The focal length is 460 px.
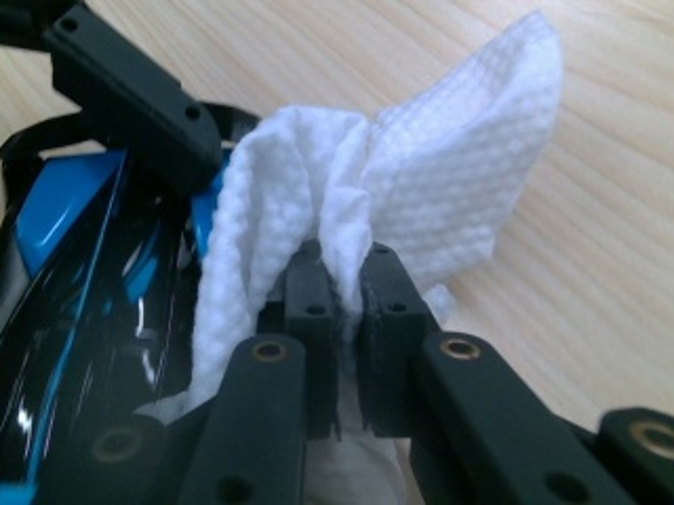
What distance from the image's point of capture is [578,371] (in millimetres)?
108

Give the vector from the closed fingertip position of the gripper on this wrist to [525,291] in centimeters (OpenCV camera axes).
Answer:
(4.8, 0.3, 0.5)

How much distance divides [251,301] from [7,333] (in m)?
0.050

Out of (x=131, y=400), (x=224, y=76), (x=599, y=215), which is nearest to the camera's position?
(x=131, y=400)

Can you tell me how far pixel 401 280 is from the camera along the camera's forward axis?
0.075 metres

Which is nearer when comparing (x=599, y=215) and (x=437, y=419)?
(x=437, y=419)

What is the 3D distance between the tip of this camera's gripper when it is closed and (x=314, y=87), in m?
0.077

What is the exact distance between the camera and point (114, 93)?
8.5 cm

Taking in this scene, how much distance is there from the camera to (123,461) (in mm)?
45

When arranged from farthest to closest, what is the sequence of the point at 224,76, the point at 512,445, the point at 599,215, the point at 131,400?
the point at 224,76
the point at 599,215
the point at 131,400
the point at 512,445

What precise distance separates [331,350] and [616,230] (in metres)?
0.095

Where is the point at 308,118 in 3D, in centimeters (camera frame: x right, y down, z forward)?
(-0.6, -2.6, 9.0)

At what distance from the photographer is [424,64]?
0.159 m

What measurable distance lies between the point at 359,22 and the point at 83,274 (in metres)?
0.138

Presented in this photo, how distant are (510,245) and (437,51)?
7.8cm

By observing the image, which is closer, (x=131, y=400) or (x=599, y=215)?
(x=131, y=400)

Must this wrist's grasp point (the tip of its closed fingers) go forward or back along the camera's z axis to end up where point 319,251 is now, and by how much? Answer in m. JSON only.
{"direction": "back", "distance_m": 0.026}

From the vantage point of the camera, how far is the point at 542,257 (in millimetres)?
122

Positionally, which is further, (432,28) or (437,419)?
(432,28)

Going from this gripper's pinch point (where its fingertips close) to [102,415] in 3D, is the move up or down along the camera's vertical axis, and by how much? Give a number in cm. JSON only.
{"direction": "down", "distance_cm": 2.1}

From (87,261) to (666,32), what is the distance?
18.8 cm

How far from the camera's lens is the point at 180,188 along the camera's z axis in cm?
10.2

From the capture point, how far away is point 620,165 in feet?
0.443

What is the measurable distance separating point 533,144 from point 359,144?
0.112 ft

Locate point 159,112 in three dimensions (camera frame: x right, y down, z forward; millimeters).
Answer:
(-35, -27, 87)

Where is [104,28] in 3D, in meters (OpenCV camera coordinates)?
(-0.045, -0.044, 0.085)

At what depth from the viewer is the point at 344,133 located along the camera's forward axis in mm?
93
